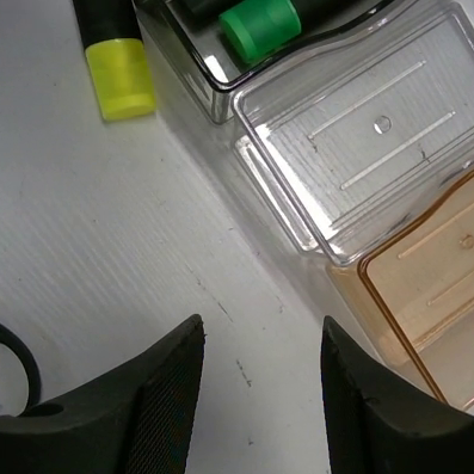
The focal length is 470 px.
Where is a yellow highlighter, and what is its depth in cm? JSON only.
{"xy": [111, 39], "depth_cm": 21.4}
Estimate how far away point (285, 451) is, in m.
0.25
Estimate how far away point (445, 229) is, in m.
0.26
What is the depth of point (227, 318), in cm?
24.4
